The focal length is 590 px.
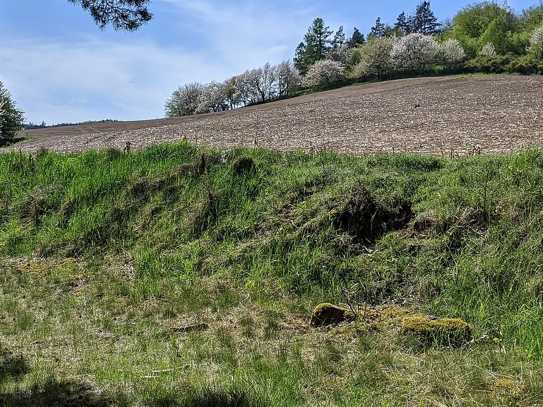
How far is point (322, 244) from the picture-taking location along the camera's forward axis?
290 inches

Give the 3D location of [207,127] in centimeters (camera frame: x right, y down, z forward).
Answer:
(-217, -257, 1939)

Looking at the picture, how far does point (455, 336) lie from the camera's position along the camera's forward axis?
553cm

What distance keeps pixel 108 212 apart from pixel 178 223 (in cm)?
146

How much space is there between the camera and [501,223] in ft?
21.8

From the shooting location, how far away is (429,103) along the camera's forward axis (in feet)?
63.3

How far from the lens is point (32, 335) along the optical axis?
6.14 meters

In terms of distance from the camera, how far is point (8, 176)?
38.5ft

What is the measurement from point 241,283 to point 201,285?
51 cm

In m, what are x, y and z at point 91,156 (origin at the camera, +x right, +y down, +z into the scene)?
(-3.66, -0.94, 11.59)

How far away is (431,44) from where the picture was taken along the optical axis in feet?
137

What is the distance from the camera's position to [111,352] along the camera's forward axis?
18.5 feet

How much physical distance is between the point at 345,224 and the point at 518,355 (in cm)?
272

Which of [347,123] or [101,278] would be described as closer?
[101,278]

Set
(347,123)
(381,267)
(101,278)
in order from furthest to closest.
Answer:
(347,123) > (101,278) > (381,267)

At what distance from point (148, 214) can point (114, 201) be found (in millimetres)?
849

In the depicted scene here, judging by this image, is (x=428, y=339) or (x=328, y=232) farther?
(x=328, y=232)

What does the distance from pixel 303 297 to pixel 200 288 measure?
1.31 meters

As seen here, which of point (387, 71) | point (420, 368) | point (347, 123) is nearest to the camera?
point (420, 368)

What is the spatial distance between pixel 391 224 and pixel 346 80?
36.4 m

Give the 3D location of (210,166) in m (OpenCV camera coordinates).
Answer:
(-1.02, -0.62, 9.64)

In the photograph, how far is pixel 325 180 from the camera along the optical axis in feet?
27.5
